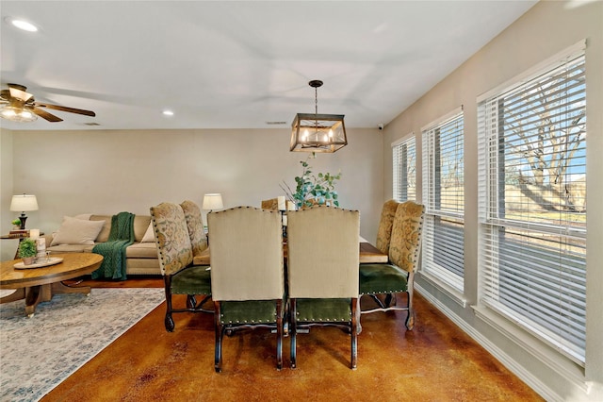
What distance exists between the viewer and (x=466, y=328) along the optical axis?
2.56 m

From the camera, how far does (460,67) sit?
2.66m

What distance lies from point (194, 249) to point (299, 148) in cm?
161

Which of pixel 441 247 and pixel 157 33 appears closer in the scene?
pixel 157 33

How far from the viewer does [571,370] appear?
1.58 meters

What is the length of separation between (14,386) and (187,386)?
1134 millimetres

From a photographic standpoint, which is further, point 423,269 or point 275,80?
point 423,269

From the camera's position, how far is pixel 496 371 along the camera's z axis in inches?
79.1

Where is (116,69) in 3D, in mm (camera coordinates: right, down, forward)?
(-1728, -1226, 2691)

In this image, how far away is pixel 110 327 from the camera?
2.77m

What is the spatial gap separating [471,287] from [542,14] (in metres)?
2.04

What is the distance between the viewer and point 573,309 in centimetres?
163

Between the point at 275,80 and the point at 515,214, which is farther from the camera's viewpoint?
the point at 275,80

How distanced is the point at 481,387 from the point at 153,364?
2.30 metres

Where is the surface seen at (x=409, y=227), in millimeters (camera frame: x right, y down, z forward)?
(988, 246, 2641)

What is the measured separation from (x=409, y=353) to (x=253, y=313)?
1.27 m

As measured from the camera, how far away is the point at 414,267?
2.58 m

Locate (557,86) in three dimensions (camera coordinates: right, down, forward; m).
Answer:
(1.54, -0.69, 1.73)

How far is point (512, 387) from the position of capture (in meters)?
1.84

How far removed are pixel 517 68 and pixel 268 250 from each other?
2.12 metres

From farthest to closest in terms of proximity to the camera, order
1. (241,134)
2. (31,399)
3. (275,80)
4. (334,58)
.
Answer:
(241,134) > (275,80) > (334,58) > (31,399)

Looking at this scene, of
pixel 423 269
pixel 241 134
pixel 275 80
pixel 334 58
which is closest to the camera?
pixel 334 58

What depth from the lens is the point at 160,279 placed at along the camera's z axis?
4379 mm
